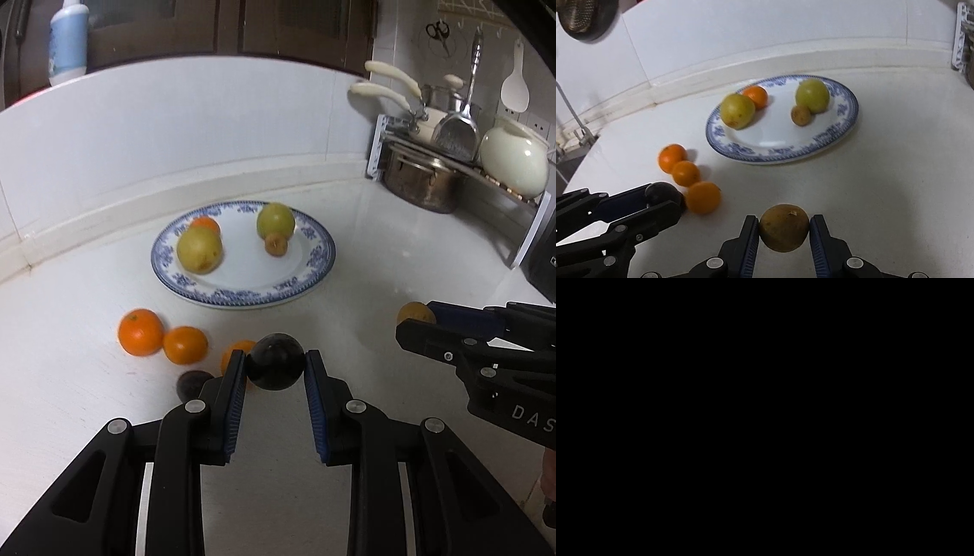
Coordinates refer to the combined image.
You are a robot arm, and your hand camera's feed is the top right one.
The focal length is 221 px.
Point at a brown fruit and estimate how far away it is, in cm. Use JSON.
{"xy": [783, 232], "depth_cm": 10.5}
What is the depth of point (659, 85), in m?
0.42
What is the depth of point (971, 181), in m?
0.18
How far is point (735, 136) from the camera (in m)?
0.29
